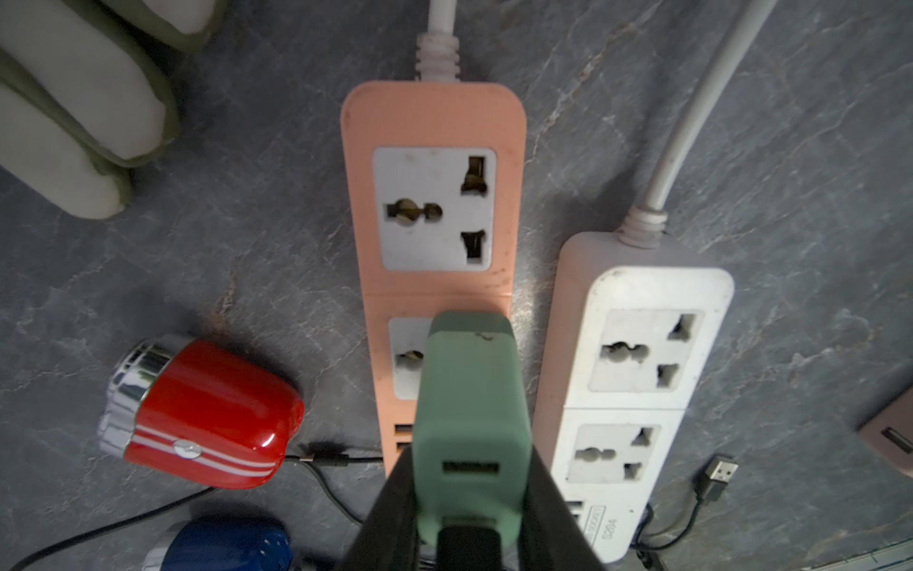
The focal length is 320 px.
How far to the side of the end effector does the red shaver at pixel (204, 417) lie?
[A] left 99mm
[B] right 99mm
[A]
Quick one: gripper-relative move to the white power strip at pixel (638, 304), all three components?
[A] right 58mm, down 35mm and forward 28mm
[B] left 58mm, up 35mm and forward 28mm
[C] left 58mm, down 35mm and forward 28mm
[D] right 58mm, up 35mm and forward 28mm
[D]
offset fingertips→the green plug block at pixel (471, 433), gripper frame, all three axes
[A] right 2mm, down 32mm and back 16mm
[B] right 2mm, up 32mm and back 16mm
[B]
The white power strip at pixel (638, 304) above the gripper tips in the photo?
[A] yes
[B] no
[A]
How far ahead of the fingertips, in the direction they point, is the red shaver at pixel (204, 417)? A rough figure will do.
26mm
